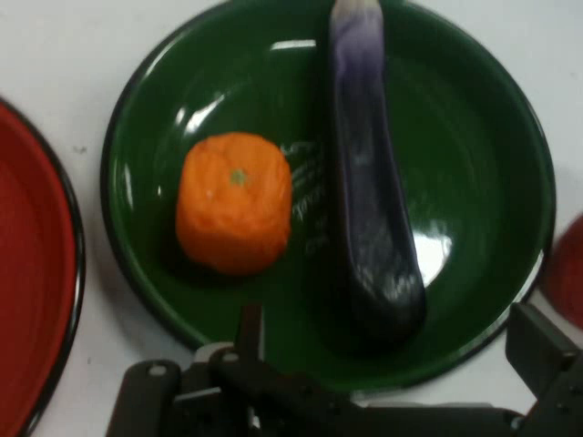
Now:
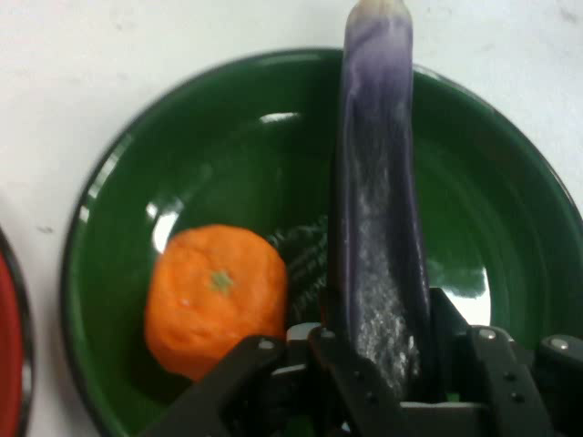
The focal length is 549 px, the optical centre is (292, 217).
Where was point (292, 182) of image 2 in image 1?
[294, 106]
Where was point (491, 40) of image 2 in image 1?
out of view
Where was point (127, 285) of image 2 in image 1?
[156, 191]
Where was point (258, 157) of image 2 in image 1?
[263, 84]
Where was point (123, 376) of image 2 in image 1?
[158, 261]
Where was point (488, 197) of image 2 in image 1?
[464, 114]
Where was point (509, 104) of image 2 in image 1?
[485, 34]
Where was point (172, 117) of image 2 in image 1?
[188, 47]
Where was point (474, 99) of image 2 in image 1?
[452, 28]
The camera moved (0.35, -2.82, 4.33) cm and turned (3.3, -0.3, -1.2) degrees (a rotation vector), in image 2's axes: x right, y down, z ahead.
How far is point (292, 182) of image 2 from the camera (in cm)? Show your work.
In image 1: (294, 106)
Lens distortion: small
With the camera's turn undone = (294, 106) rotated by (-3.3, 0.3, 1.2) degrees = (299, 139)
Parallax in y = 139 - 182 = -43 px
Pixels from centre = 139 - 217 = -78 px
Depth = (focal length * move down - pixels from centre * move ahead) / parallax = (549 * (-2.82) - (-78) * 4.33) / (-43) = (-1548.18 - (-337.74)) / (-43) = -1210.44 / (-43) = 28.1 cm
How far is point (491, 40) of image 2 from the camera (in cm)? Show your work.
In image 1: out of view, so can't triangulate
Estimated depth ~ 32.3 cm
